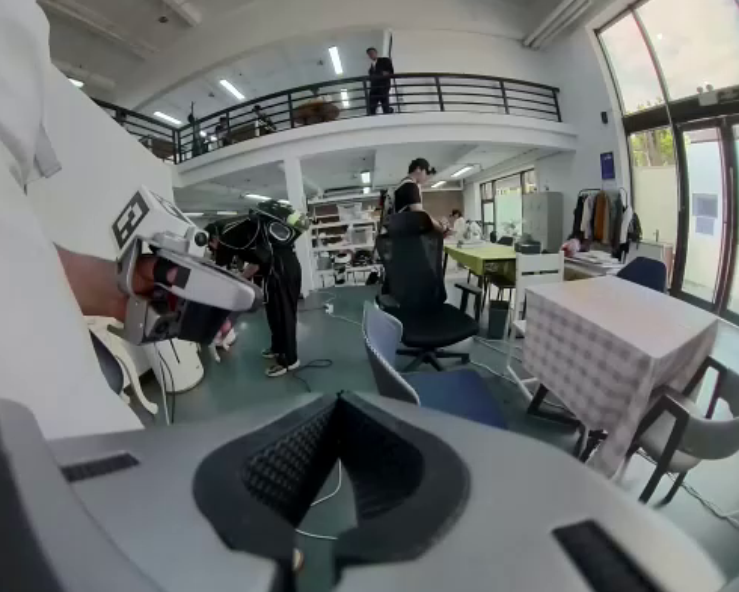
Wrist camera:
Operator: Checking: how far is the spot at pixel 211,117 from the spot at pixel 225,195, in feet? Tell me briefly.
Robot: Roughly 6.7 ft in a straight line.
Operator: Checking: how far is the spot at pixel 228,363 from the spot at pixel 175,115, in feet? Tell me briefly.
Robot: Roughly 19.6 ft in a straight line.
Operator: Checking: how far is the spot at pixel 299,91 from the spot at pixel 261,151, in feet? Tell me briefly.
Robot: Roughly 4.5 ft in a straight line.
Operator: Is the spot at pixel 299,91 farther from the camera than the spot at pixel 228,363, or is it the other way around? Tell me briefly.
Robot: Probably the spot at pixel 299,91.
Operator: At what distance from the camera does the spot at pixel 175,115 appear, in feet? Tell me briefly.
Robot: It's about 10.8 ft away.
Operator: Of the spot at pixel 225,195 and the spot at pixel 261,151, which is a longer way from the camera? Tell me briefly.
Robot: The spot at pixel 225,195 lies farther out.
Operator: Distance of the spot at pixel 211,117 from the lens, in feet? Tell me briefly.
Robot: The spot at pixel 211,117 sits about 10.6 ft away.
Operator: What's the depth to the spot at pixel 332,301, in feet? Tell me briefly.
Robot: Looks like 11.3 ft.
